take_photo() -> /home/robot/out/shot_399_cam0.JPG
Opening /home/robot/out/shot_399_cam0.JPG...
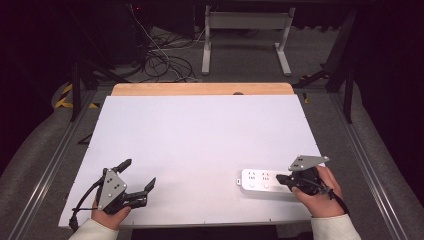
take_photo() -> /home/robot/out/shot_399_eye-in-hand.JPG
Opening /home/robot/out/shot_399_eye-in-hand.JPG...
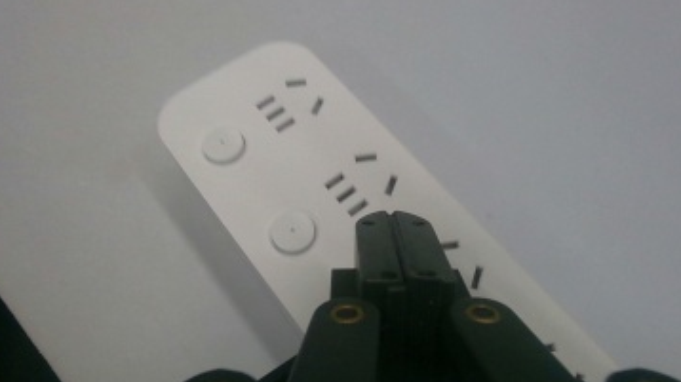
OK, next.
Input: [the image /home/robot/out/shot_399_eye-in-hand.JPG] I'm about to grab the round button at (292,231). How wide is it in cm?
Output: 1.5 cm
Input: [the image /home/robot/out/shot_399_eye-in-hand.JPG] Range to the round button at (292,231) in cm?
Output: 13.5 cm
